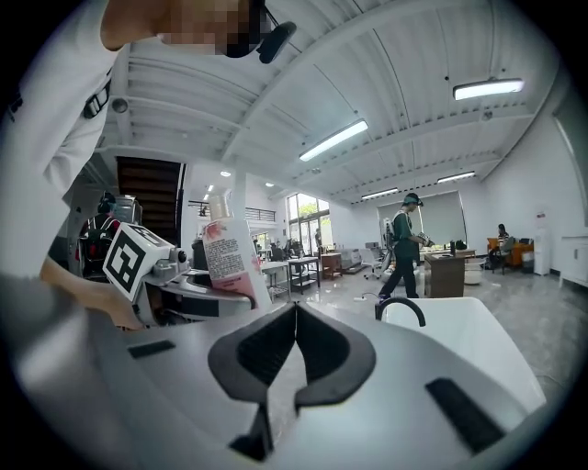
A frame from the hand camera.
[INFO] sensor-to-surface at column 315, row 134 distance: 2.11 meters
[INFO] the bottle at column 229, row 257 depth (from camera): 0.16 meters
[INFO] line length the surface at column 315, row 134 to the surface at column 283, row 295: 3.36 meters
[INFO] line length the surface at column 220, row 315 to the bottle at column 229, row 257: 0.07 meters
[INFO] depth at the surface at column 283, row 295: 3.04 meters
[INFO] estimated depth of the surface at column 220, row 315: 0.13 meters
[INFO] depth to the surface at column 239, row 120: 1.65 meters
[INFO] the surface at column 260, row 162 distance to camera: 2.81 meters
